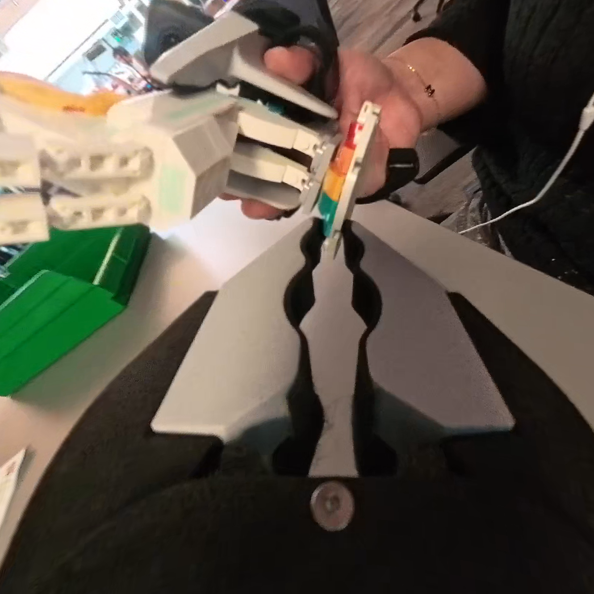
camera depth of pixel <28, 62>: 4.794m
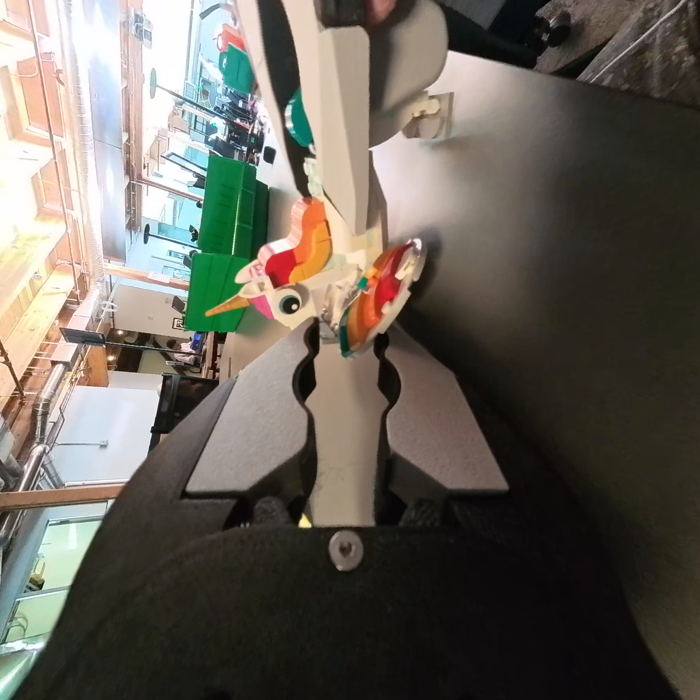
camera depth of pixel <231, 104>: 4.413m
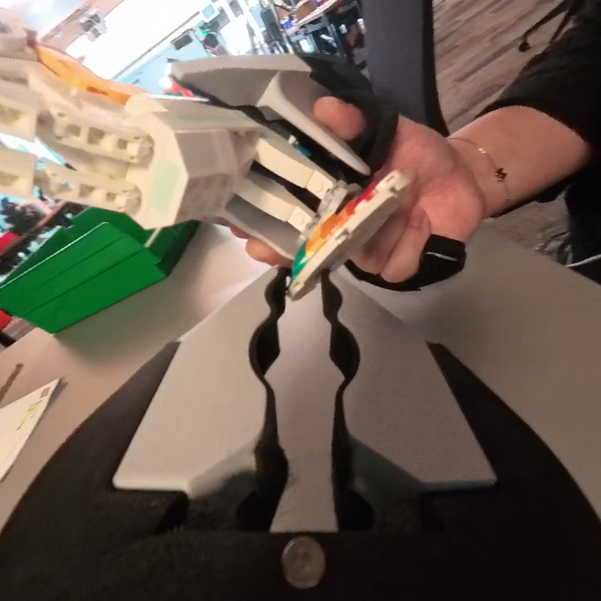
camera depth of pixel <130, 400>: 0.079m
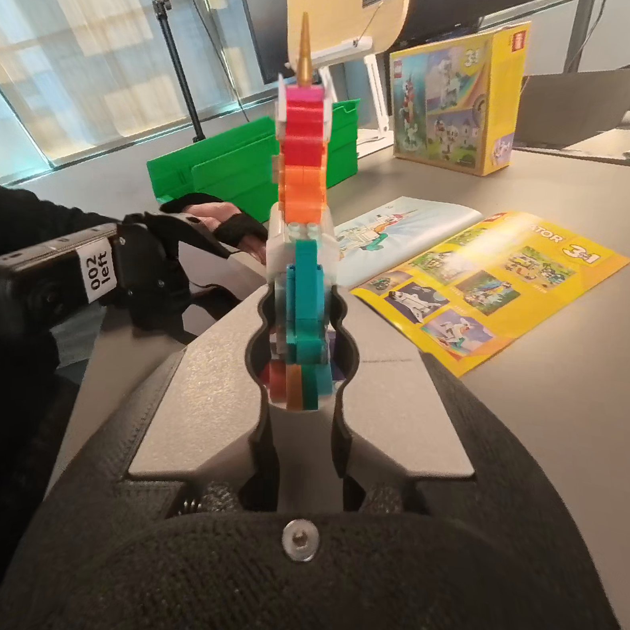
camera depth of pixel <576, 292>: 0.227m
